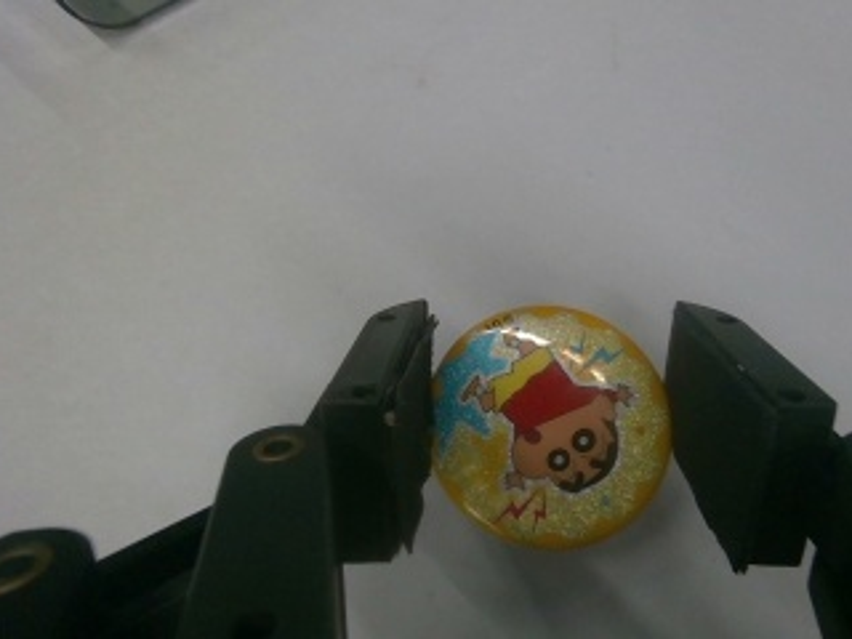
In reality, the round badge is 36mm wide.
The round badge appears at a camera distance of 86mm.
